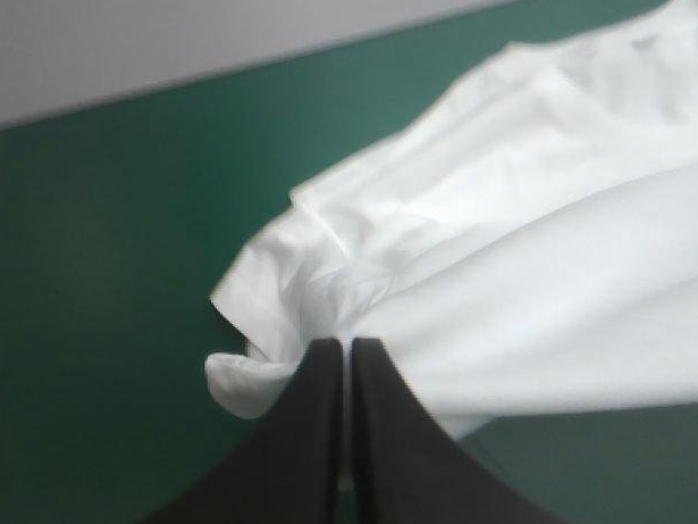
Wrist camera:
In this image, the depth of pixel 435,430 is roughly 0.08 meters.
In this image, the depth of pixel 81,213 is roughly 0.36 meters.
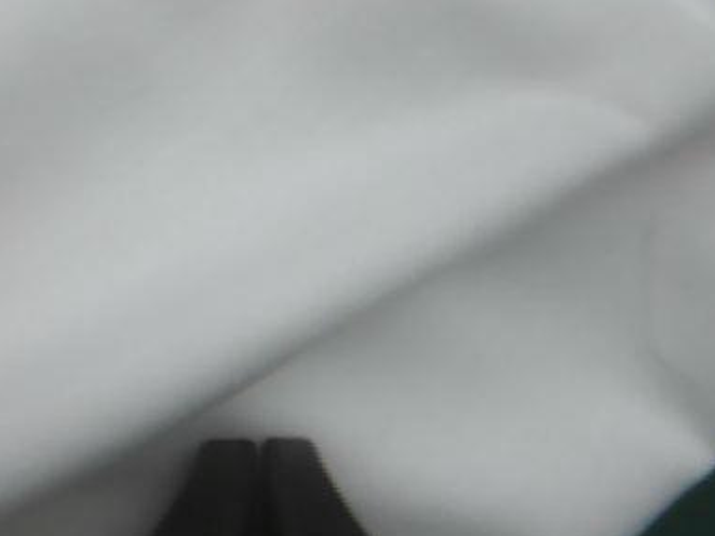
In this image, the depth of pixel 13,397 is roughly 0.11 meters.
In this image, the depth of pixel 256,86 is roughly 0.13 meters.
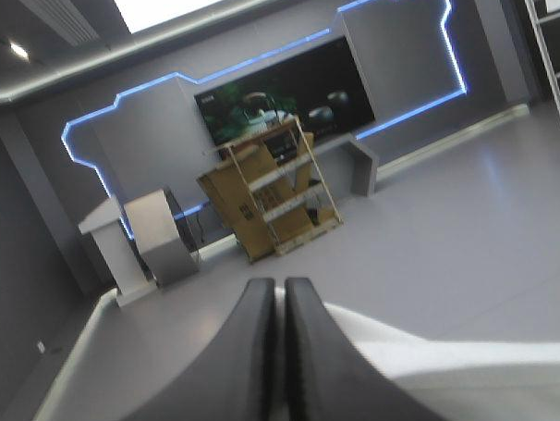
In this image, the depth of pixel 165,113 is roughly 4.53 meters.
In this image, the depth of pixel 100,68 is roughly 4.55 meters.
